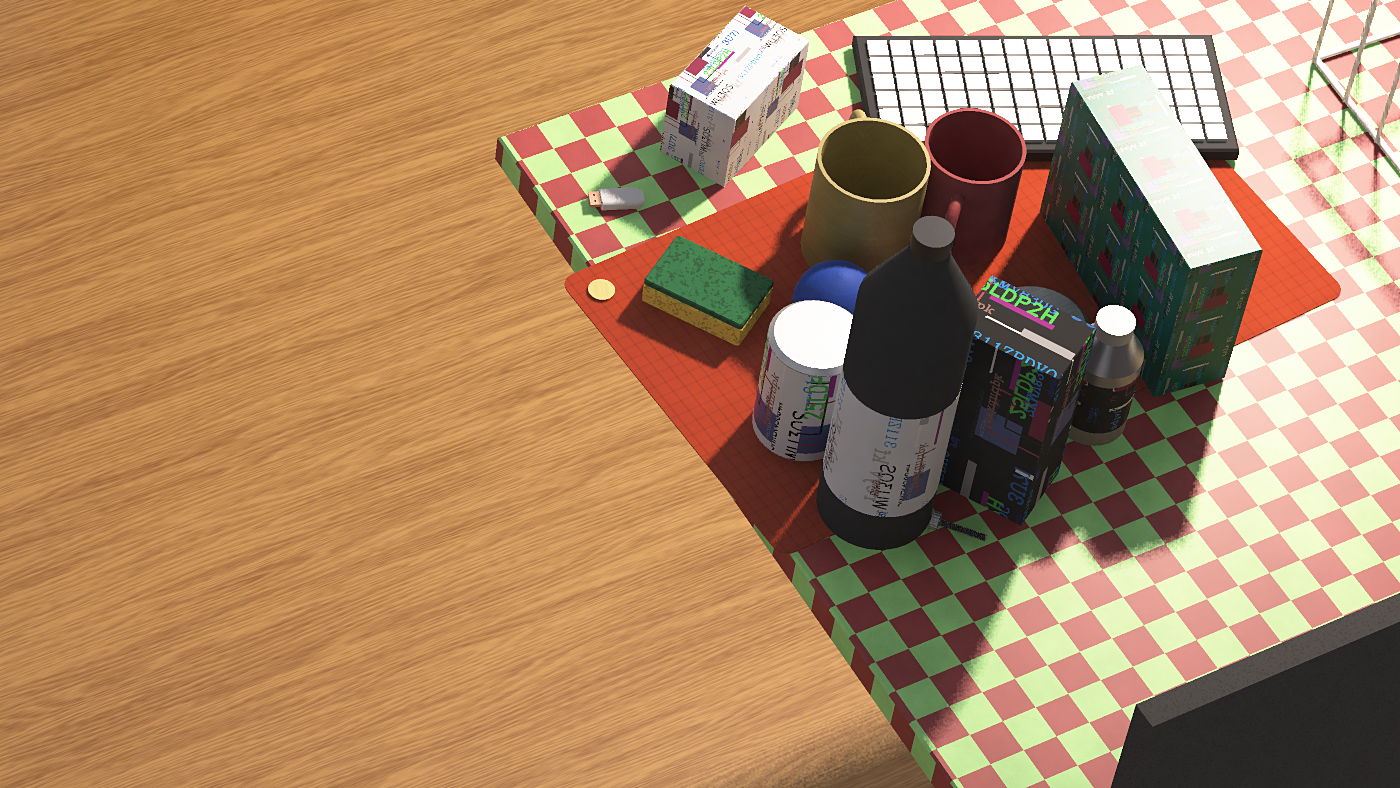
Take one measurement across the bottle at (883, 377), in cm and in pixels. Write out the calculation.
Actual span: about 8.6 cm
Edges: (842, 368), (958, 395)
Apparent span = sqrt((958 - 842)^2 + (395 - 368)^2) = 119 px
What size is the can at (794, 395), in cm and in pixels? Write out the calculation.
Actual span: about 12.5 cm
Edges: (782, 457), (815, 300)
Apparent span = sqrt((815 - 782)^2 + (457 - 300)^2) = 160 px
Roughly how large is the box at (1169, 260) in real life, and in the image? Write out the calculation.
Actual span: about 23.9 cm
Edges: (1068, 96), (1229, 358)
Apparent span = sqrt((1229 - 1068)^2 + (358 - 96)^2) = 308 px
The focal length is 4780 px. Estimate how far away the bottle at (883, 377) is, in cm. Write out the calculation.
Distance = focal length * actual span / apparent span = 4780 * 8.6 / 119 = 345.4 cm
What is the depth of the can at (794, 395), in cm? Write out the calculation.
Distance = focal length * actual span / apparent span = 4780 * 12.5 / 160 = 373.4 cm
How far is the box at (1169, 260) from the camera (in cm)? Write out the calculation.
Distance = focal length * actual span / apparent span = 4780 * 23.9 / 308 = 370.9 cm
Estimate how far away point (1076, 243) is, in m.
3.76
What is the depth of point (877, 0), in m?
5.24
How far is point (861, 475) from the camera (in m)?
3.52
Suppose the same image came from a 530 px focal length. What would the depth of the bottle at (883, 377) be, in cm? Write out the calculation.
Distance = focal length * actual span / apparent span = 530 * 8.6 / 119 = 38.3 cm
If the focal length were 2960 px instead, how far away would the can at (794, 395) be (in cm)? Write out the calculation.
Distance = focal length * actual span / apparent span = 2960 * 12.5 / 160 = 231.2 cm
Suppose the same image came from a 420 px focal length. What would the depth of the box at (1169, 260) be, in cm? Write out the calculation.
Distance = focal length * actual span / apparent span = 420 * 23.9 / 308 = 32.6 cm
